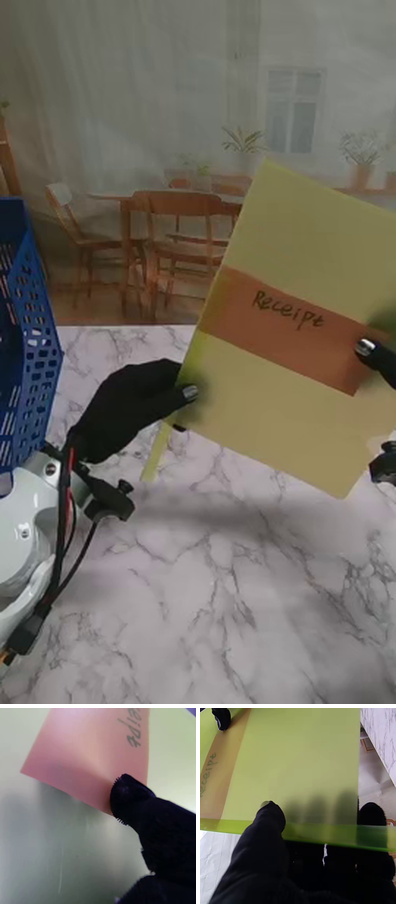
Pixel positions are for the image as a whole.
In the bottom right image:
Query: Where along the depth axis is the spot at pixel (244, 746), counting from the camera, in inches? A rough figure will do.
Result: That's 8 in.
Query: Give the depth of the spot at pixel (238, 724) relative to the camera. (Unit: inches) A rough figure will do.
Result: Looks like 8 in.
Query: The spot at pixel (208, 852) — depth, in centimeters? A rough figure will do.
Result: The spot at pixel (208, 852) sits about 78 cm away.
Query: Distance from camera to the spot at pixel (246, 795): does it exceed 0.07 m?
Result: Yes
